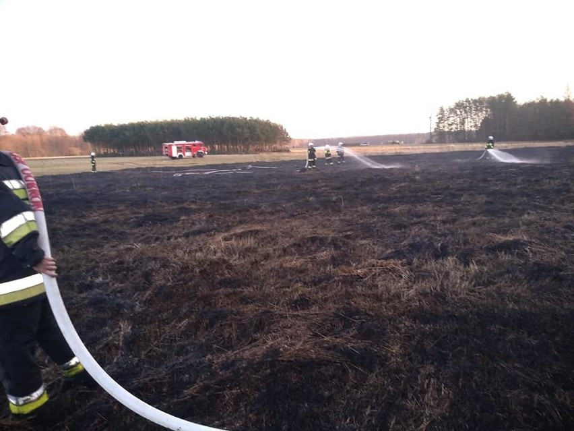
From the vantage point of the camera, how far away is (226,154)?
5484 cm

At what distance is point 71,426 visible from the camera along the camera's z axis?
7.82 ft

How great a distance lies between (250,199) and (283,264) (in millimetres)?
6103

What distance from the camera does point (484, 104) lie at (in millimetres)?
56812

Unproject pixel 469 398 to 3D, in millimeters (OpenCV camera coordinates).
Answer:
(1126, 1133, 2348)

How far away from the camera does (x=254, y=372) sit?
108 inches

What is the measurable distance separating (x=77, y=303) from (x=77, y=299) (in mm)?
119

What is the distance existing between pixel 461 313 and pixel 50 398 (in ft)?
10.9

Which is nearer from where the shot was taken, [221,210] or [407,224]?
[407,224]

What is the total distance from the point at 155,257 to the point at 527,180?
36.9 ft

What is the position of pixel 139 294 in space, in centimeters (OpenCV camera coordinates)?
(-168, 90, 432)

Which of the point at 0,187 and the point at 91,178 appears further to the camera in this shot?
the point at 91,178

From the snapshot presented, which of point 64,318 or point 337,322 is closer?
point 64,318

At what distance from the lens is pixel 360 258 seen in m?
5.06

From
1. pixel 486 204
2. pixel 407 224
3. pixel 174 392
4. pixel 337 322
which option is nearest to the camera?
pixel 174 392

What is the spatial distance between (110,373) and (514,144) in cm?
5038

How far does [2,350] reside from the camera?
232 cm

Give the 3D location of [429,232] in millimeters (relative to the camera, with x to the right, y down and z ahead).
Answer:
(2318, 274, 6180)

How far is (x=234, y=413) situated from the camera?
2.38 metres

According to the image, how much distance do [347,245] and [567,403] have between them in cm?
360

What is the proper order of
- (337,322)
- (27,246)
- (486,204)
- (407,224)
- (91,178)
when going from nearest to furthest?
(27,246) < (337,322) < (407,224) < (486,204) < (91,178)

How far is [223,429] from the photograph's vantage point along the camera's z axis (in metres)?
2.25

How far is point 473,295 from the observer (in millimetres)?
3701
